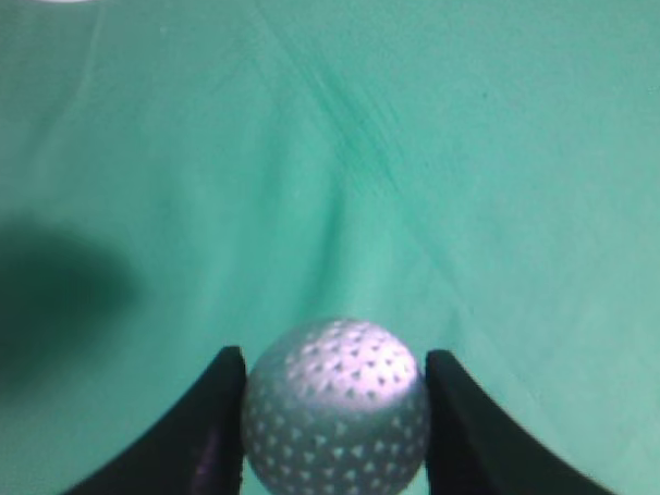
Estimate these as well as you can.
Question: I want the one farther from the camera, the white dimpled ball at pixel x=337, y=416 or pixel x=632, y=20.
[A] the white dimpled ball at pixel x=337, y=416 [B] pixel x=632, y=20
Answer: B

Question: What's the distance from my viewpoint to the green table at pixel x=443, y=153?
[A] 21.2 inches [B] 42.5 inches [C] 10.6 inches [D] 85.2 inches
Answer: C

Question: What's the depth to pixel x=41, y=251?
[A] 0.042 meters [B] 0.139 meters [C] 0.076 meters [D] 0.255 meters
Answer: D

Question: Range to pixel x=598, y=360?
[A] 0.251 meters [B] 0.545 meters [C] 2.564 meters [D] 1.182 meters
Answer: A

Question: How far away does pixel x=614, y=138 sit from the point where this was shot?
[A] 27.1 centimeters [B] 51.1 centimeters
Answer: A

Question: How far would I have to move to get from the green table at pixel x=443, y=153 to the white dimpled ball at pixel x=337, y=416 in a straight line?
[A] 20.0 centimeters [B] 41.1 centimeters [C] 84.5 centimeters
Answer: A

